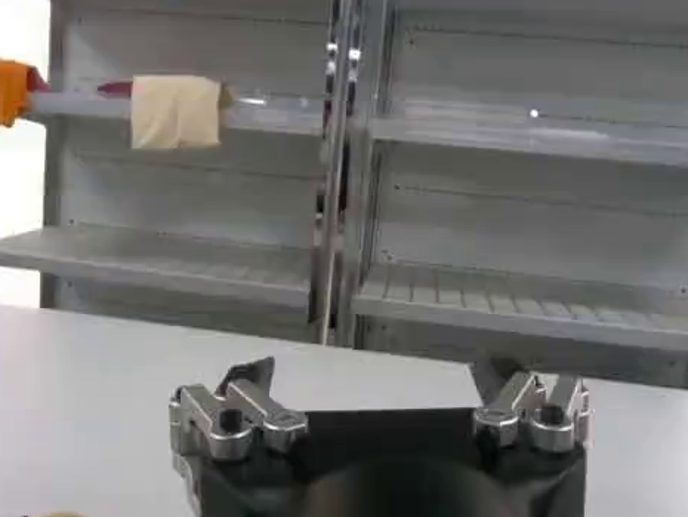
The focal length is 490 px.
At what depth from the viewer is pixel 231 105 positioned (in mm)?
1069

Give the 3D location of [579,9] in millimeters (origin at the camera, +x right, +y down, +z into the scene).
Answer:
(569, -599, 1158)

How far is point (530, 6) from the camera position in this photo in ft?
3.833

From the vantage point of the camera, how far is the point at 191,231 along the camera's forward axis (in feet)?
4.877

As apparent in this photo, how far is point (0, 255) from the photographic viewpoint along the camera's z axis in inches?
45.73

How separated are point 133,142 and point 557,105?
1.056 meters

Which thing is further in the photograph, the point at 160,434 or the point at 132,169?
the point at 132,169

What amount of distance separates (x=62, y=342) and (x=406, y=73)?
1.111 metres

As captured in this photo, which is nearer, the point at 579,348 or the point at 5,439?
the point at 5,439

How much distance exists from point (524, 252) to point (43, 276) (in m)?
1.423

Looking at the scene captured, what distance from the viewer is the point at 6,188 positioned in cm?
181.8

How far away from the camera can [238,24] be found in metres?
1.400

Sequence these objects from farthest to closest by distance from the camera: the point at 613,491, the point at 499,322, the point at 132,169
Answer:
the point at 132,169, the point at 499,322, the point at 613,491

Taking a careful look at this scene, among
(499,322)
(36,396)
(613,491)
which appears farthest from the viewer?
(499,322)

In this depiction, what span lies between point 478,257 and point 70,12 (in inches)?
54.41

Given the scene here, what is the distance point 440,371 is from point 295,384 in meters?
0.169

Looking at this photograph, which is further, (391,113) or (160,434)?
(391,113)

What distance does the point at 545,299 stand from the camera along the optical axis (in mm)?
1133

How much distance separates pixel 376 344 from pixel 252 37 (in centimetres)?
94.3

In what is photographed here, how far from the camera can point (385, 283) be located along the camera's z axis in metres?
1.165

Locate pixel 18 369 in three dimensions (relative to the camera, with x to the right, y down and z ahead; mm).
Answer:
(-306, 104, 469)

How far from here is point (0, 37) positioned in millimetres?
1757

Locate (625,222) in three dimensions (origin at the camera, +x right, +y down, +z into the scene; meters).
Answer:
(0.755, -0.095, 1.280)
